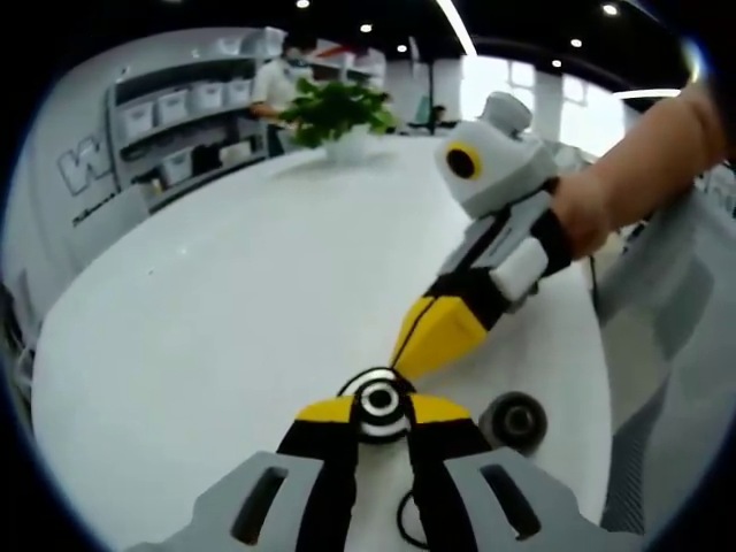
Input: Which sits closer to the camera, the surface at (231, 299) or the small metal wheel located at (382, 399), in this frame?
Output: small metal wheel located at (382, 399)
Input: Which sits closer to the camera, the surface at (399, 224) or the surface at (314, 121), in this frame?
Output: surface at (399, 224)
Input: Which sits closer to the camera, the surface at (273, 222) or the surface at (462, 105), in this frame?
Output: surface at (273, 222)
